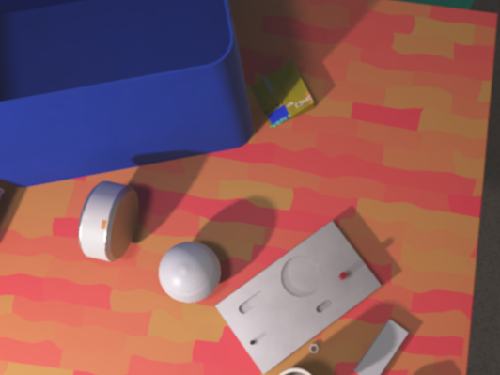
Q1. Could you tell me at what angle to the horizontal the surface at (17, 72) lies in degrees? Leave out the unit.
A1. 0

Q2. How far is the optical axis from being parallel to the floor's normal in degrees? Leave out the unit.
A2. 15

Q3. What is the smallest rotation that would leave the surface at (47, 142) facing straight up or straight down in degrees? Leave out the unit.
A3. 90

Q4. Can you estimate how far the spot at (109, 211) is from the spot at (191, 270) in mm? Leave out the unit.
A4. 102

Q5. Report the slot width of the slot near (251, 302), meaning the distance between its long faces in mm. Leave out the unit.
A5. 11

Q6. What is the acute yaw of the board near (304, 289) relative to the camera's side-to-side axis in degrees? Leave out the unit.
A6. 35

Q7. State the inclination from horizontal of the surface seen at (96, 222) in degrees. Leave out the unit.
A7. 11

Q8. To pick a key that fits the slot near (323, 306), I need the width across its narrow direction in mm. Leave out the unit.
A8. 8

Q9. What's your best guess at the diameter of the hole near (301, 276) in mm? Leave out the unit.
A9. 46

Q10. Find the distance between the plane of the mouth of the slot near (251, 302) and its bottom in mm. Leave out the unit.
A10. 8

